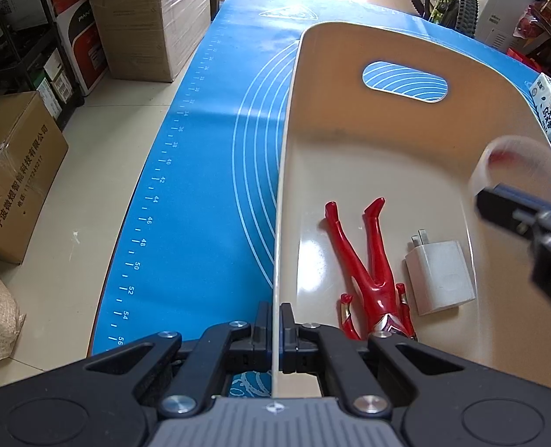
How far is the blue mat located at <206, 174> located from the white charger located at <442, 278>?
21 cm
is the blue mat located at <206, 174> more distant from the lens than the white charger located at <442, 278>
Yes
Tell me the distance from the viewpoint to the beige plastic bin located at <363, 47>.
22 cm
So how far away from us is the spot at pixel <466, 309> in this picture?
23 cm
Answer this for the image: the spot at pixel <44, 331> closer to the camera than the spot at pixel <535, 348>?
No
